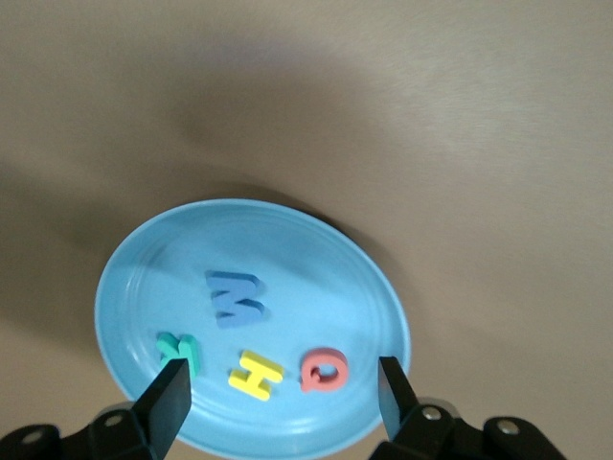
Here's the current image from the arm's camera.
Input: Say how far the blue plate @ [288, 249] is from the spot at pixel [177, 164].
a) 8 cm
b) 15 cm
Output: a
Input: From where this photo was taken, how far away is the spot at pixel [168, 429]?
a) 22 cm
b) 13 cm
Output: b
Input: What's the camera's distance to the blue plate @ [288, 249]?
a) 22 cm
b) 14 cm
Output: a
